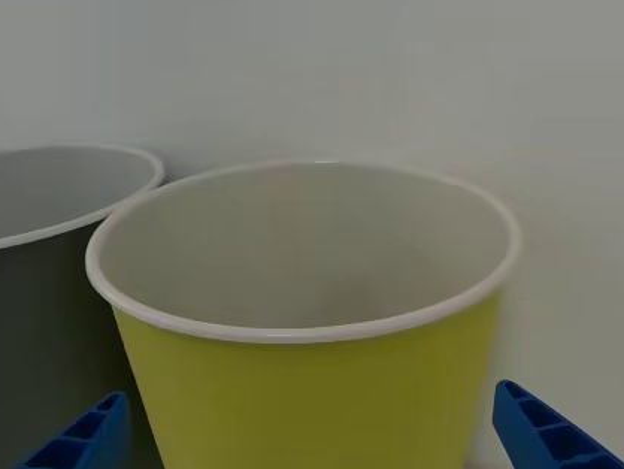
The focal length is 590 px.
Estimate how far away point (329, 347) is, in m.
0.20
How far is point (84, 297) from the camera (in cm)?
32.4
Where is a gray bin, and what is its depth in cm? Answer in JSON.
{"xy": [32, 338], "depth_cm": 31.4}
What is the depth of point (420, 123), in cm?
36.6
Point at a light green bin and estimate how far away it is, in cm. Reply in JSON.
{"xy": [315, 456], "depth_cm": 23.6}
